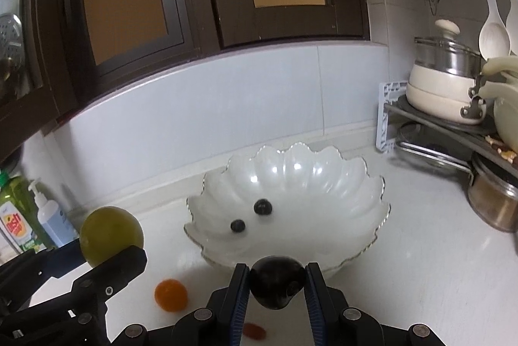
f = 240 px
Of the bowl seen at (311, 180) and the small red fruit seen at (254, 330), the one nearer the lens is the small red fruit.
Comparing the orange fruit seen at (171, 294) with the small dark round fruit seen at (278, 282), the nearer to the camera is the small dark round fruit.
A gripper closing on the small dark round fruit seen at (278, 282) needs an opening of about 0.026 m.
